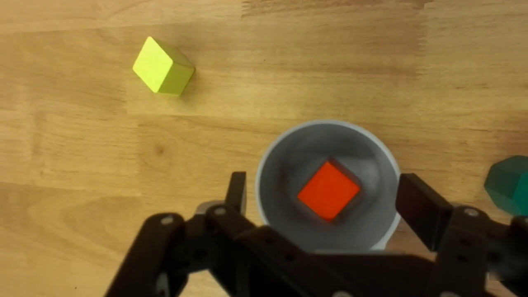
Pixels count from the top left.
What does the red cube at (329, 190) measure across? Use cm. Roughly 2.9 cm
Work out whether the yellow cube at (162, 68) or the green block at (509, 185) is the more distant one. The yellow cube
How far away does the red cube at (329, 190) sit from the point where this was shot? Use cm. Roughly 19.9 cm
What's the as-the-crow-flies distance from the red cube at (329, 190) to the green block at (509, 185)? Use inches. Roughly 4.1 in
